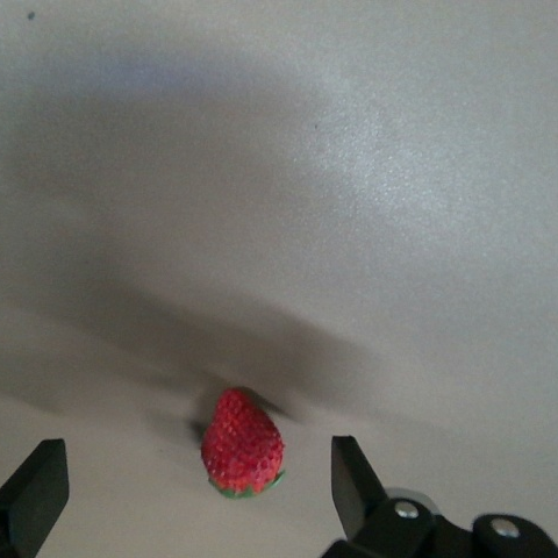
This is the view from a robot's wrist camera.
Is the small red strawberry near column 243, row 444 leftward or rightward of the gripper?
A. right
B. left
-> A
